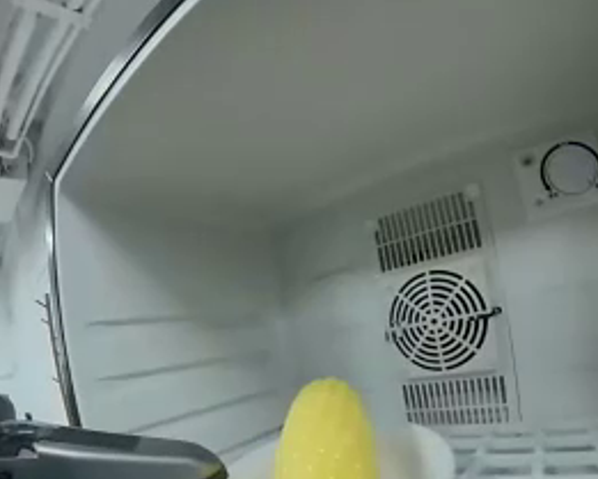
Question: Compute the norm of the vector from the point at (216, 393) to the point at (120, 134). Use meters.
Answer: 0.213 meters

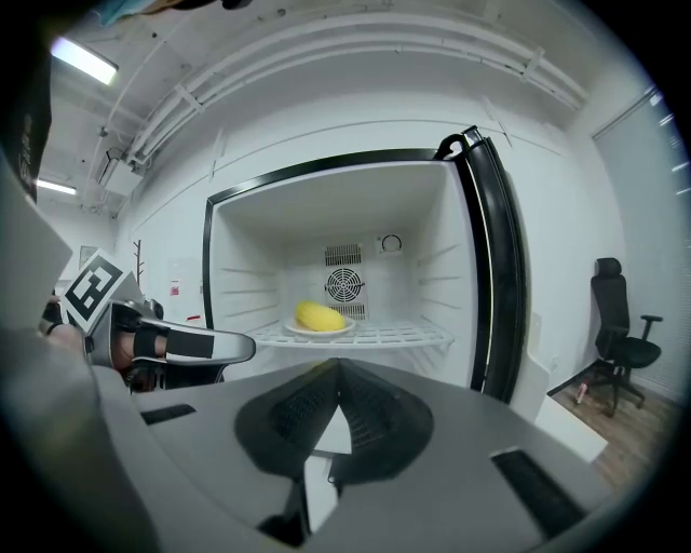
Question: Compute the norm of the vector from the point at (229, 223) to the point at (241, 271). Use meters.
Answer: 0.094 meters

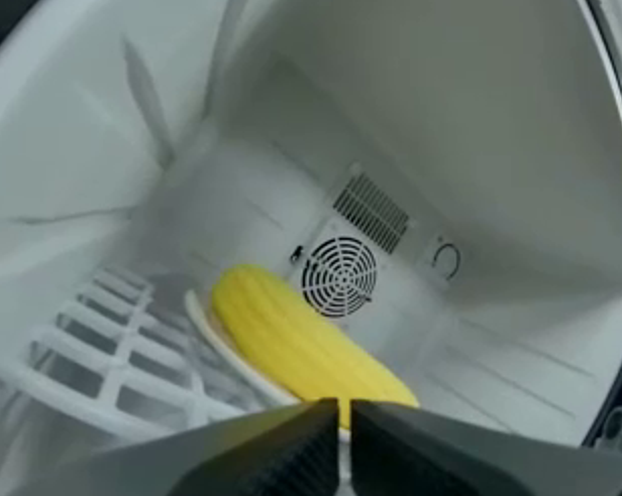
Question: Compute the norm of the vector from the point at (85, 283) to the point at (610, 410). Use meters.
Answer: 0.409 meters

